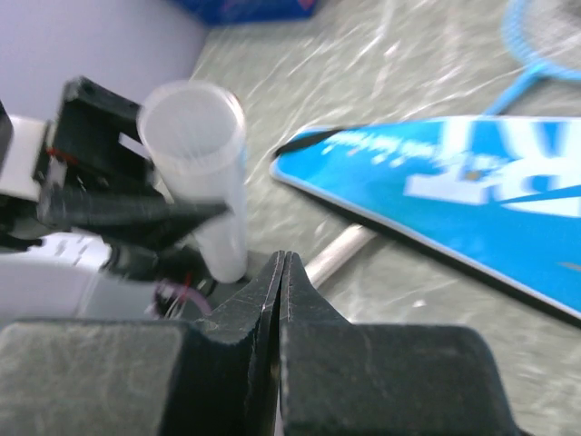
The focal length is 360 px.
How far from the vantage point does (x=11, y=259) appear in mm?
708

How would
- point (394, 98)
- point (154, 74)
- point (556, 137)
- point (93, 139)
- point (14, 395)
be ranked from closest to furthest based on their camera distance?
point (14, 395), point (93, 139), point (556, 137), point (394, 98), point (154, 74)

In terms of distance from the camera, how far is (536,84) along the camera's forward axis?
0.422 meters

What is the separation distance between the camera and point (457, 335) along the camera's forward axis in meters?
0.033

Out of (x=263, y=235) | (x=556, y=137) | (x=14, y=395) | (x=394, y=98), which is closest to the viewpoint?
(x=14, y=395)

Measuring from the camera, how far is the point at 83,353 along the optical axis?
1.25 inches

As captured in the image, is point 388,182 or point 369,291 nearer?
point 388,182

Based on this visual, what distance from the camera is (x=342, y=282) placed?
0.493 metres

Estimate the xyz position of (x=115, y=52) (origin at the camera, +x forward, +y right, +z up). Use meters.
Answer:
(0.748, -0.386, 0.349)

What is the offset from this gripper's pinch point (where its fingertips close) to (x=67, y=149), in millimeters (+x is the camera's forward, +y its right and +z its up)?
(98, -156, 65)

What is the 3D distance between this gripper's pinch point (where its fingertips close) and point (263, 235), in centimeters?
44.4

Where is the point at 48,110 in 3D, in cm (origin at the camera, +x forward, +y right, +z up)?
(68.7, -48.6, 20.7)

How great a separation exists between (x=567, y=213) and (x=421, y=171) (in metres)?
0.150

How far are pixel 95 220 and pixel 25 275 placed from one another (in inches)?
26.63

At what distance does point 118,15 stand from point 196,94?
2.214 ft

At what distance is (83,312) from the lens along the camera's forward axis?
2.639ft

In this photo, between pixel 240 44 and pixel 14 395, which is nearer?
pixel 14 395

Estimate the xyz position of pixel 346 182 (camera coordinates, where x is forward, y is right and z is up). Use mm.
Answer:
(460, 63, 44)

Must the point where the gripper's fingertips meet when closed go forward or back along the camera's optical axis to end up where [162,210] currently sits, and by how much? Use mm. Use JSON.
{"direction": "forward", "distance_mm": 105}

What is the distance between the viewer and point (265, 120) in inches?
25.97

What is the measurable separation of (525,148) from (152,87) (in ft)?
2.535

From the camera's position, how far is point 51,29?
65.7 cm

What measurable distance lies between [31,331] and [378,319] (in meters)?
0.455

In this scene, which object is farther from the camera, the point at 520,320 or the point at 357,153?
the point at 357,153

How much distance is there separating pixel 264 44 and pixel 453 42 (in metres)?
0.377

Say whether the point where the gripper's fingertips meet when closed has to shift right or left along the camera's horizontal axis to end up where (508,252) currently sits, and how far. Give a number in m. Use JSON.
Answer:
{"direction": "right", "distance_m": 0.220}

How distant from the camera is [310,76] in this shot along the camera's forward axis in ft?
2.053
